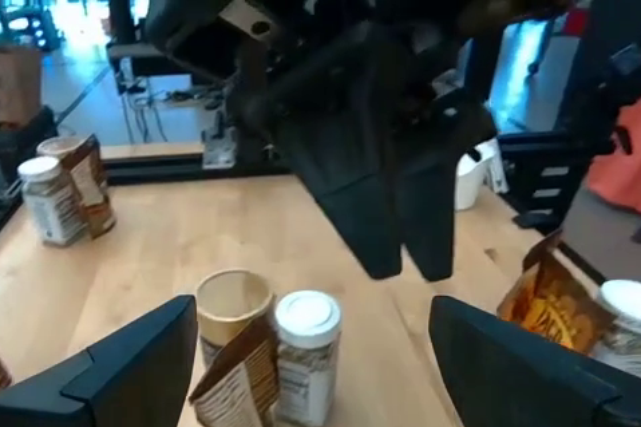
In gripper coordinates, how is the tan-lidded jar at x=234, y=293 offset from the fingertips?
Left: 40 mm; down: 86 mm; forward: 189 mm.
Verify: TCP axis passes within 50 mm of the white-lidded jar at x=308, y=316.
No.
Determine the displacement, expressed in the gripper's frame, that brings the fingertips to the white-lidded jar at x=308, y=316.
Right: 11 mm; down: 89 mm; forward: 161 mm.
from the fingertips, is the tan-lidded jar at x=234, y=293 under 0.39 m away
Yes.
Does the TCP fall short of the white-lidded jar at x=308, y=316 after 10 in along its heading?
No.
